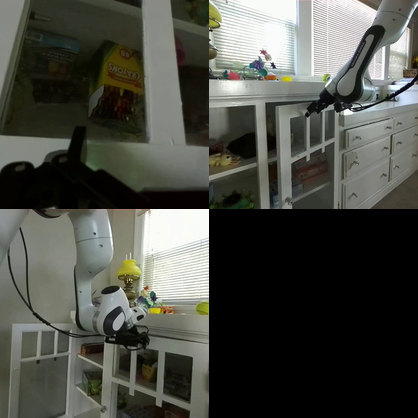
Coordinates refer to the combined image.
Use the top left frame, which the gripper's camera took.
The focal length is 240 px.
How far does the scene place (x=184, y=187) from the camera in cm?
16.3

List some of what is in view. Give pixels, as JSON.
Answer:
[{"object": "crayon box", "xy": [121, 70]}]

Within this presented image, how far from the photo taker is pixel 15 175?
0.334 feet

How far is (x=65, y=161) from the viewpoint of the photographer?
113 mm

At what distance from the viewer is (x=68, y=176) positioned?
0.335 feet

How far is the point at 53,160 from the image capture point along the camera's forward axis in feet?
0.38
